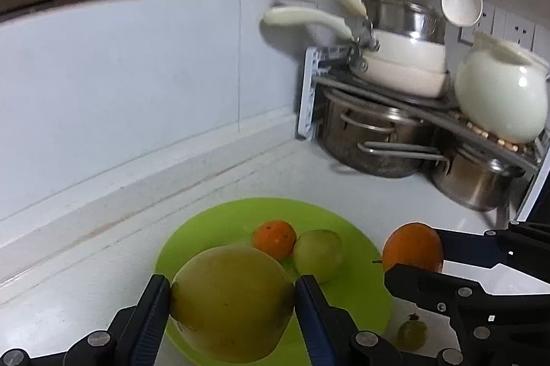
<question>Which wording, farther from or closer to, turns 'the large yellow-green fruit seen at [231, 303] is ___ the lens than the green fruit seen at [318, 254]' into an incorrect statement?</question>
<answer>farther from</answer>
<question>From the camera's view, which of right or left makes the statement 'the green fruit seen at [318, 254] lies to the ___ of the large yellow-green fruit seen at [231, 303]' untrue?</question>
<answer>left</answer>
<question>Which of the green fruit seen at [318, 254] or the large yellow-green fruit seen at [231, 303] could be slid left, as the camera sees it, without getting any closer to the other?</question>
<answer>the large yellow-green fruit</answer>
